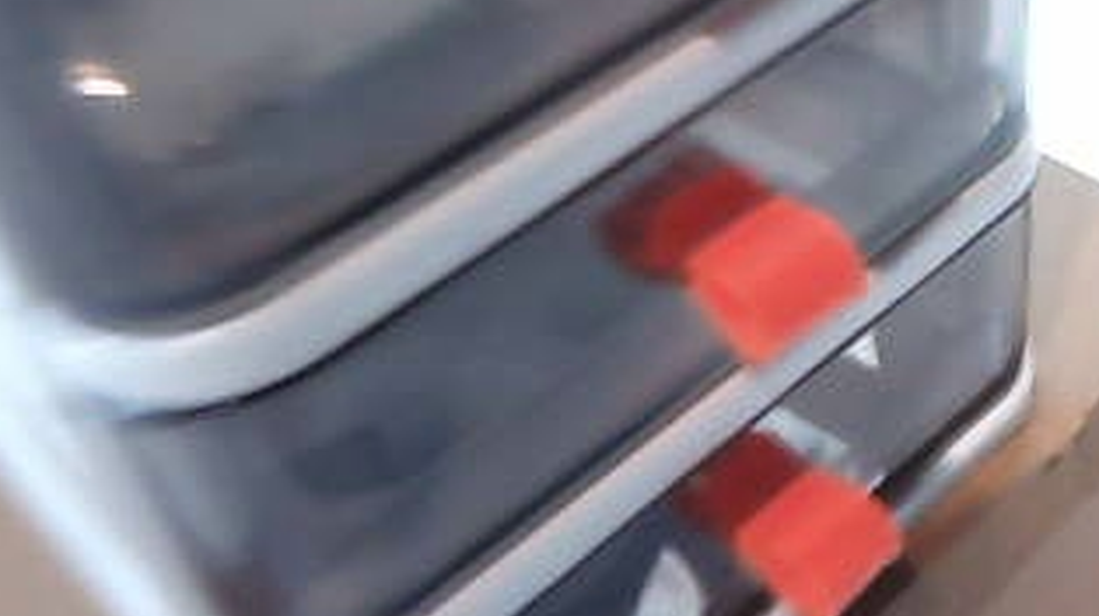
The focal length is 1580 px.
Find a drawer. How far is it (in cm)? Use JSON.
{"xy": [673, 295], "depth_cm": 19.0}
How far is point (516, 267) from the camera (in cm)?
17.6
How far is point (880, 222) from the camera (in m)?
0.210
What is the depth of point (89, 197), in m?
0.135
